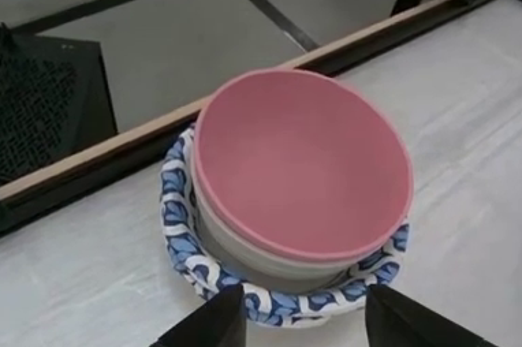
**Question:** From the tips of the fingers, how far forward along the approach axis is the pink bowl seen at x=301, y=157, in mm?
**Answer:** 226 mm

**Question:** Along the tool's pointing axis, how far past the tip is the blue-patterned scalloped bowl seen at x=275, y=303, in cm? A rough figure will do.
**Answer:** 15 cm

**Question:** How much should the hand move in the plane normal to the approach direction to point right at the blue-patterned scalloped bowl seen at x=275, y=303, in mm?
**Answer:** 5 mm to the left, 85 mm down

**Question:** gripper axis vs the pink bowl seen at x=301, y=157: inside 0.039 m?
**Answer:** yes

